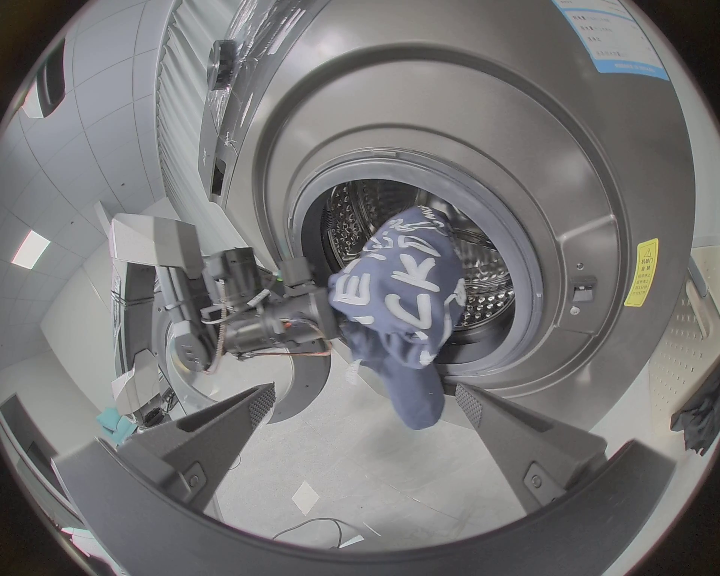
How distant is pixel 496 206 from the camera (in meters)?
0.103

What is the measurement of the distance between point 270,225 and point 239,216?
0.278 feet

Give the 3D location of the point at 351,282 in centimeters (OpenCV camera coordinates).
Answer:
(-0.7, -0.4, 16.2)

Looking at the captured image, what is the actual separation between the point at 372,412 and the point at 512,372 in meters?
0.539

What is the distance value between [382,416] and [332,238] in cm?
57.1

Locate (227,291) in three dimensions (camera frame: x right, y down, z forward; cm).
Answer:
(-14.1, 0.4, 18.2)

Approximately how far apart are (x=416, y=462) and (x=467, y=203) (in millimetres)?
596

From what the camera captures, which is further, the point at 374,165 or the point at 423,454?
the point at 423,454

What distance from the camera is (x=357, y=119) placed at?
0.377 ft

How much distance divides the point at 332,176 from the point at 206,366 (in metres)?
0.257

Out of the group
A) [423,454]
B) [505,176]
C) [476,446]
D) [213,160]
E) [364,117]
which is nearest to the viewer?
[505,176]

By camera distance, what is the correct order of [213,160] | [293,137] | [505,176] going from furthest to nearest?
[213,160] > [293,137] > [505,176]

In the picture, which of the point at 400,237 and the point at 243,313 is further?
the point at 243,313

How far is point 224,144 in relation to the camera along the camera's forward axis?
185mm

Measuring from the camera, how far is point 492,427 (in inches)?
2.43

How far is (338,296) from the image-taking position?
169 millimetres

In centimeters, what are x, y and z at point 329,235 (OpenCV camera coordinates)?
(-5.4, -9.3, 33.4)

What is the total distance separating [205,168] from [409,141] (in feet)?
1.187

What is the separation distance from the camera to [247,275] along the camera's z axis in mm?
195

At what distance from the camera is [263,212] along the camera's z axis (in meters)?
0.267

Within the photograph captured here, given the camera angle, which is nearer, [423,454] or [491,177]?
[491,177]

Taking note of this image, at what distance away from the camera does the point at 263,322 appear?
0.192 m

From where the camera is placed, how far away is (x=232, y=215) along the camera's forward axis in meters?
0.325
